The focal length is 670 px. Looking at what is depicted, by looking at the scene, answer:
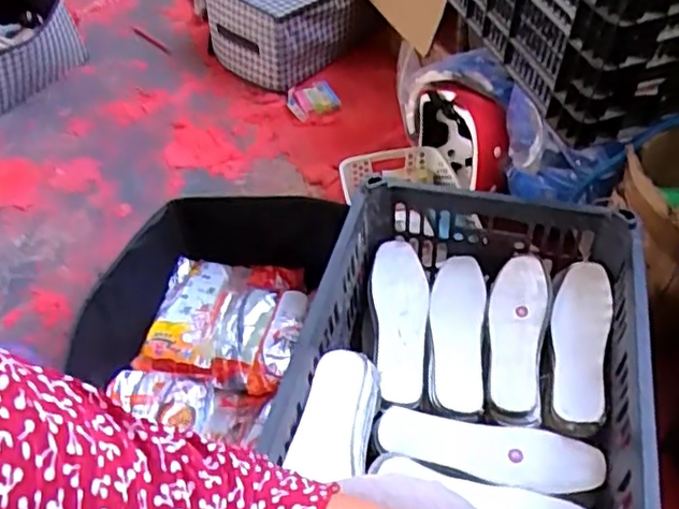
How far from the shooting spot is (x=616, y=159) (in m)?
0.92

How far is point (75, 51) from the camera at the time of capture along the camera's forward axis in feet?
5.72

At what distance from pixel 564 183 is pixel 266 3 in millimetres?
902

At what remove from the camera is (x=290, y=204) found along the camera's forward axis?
1002 millimetres

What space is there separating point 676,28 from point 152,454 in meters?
0.77

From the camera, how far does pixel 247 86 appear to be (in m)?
1.65

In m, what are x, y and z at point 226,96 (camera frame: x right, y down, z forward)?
(-0.285, -0.399, 1.675)

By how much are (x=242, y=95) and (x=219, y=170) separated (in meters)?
0.33

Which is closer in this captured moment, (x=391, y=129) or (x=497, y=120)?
(x=497, y=120)

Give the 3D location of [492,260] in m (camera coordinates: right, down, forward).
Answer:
(0.204, 0.008, 0.886)

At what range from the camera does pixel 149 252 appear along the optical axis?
1065mm

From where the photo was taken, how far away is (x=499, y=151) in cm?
108.5

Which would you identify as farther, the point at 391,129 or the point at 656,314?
the point at 391,129

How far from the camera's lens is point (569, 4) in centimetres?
82.4

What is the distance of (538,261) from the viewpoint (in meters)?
0.84

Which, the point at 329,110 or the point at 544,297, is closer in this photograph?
the point at 544,297

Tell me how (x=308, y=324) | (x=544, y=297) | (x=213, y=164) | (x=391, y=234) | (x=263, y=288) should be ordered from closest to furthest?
(x=308, y=324), (x=544, y=297), (x=391, y=234), (x=263, y=288), (x=213, y=164)

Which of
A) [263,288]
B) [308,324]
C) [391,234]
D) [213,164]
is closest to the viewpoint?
[308,324]

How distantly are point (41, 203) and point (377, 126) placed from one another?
0.72 metres

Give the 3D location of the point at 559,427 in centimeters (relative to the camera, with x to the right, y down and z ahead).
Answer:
(23.8, 18.8, 72.2)

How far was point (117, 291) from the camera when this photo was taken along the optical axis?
1104mm

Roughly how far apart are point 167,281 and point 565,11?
2.354 ft

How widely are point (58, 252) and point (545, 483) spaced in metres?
0.99
